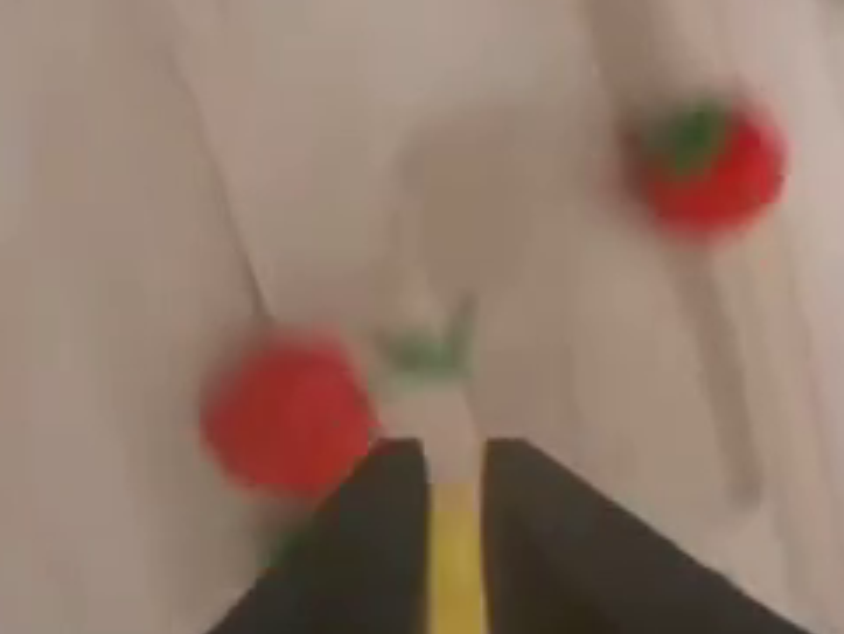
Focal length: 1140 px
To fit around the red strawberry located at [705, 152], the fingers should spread 4 centimeters.
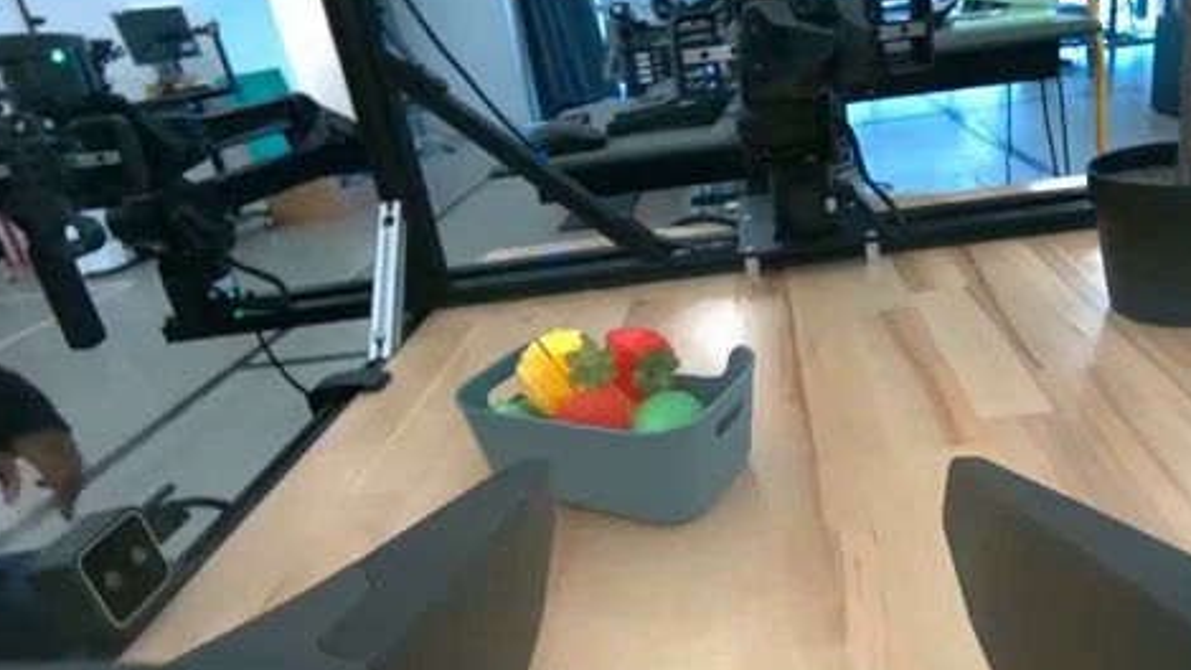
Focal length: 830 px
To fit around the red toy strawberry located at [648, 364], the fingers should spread 3 centimeters.
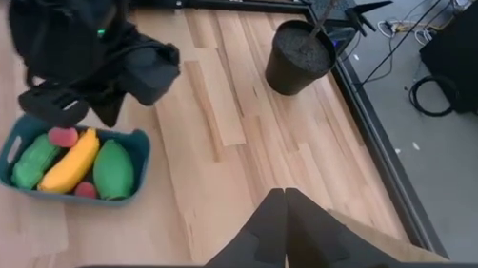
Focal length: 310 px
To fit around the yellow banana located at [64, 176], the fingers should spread 3 centimeters.
